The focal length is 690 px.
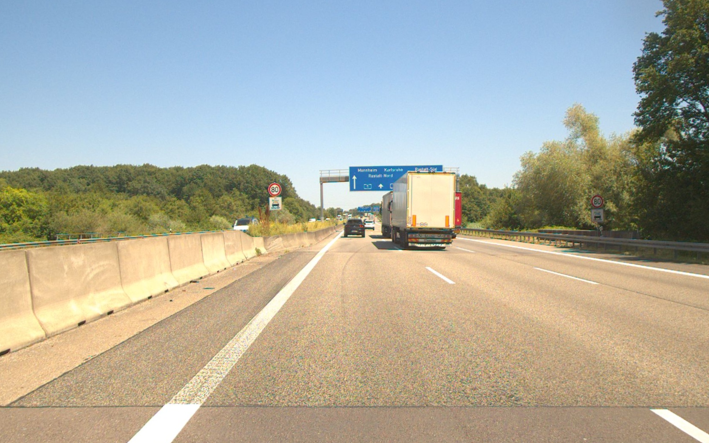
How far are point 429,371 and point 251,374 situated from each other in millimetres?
1810

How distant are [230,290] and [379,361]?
8.38 metres

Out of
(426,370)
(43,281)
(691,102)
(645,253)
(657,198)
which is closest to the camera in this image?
(426,370)

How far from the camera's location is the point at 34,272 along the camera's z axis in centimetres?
928

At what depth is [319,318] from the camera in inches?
433

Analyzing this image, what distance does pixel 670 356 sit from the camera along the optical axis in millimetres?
7949

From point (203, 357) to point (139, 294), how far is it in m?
5.97

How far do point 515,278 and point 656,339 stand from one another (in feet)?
32.1

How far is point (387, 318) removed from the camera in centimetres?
1099

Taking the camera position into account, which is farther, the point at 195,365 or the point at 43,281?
the point at 43,281

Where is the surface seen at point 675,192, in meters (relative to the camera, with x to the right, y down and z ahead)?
(17.59, -1.53, 37.23)

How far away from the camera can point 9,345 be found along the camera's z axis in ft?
26.9

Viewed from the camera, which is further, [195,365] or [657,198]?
[657,198]

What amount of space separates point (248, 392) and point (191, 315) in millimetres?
5335

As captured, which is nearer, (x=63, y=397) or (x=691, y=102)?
(x=63, y=397)

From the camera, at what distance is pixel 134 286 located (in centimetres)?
1329

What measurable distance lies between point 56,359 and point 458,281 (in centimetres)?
1148

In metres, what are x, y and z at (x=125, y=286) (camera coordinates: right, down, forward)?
(-4.24, 1.14, 12.79)

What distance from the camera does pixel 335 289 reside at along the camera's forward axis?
15549 millimetres

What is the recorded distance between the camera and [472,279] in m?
18.4

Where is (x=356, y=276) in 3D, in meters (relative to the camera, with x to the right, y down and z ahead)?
(0.05, 1.46, 19.10)

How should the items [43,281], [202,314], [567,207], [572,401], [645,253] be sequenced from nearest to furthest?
[572,401], [43,281], [202,314], [645,253], [567,207]

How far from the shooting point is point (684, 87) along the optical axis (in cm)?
3362
